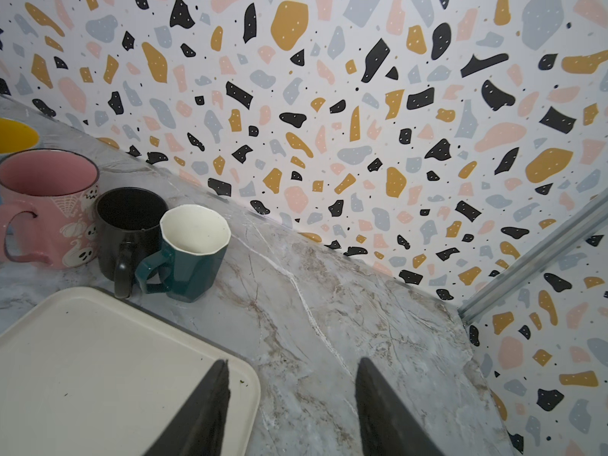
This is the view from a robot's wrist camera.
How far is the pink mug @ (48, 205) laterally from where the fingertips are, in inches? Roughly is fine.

Left by 10 in

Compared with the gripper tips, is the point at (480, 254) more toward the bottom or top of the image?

Top

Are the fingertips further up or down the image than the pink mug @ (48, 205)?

Down

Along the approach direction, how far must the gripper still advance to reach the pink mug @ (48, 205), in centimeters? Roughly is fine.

19 cm

